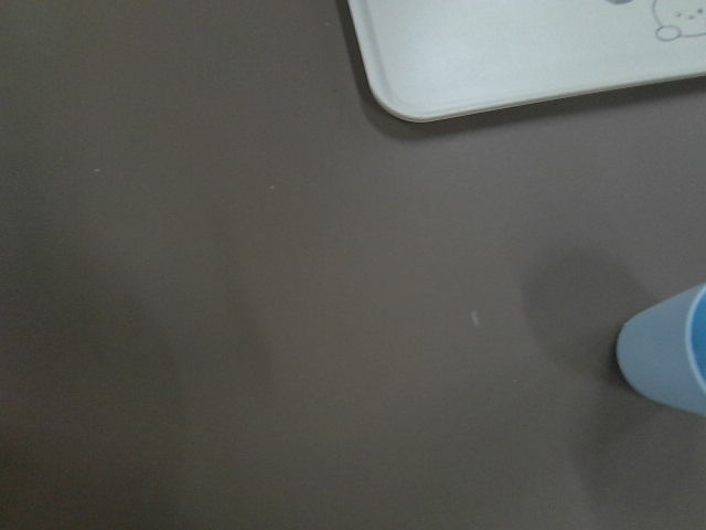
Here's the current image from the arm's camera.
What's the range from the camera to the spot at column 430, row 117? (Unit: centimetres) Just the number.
33.8
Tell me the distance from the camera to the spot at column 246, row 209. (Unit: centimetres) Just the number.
32.8
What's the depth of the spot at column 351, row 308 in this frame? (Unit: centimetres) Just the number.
31.7
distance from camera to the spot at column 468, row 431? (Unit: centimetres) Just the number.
30.5
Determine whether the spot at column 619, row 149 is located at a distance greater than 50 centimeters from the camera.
no
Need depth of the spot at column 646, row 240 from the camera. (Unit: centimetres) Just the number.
33.6
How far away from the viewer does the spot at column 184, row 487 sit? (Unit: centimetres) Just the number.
29.1
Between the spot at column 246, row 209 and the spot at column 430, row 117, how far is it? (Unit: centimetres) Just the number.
13.4
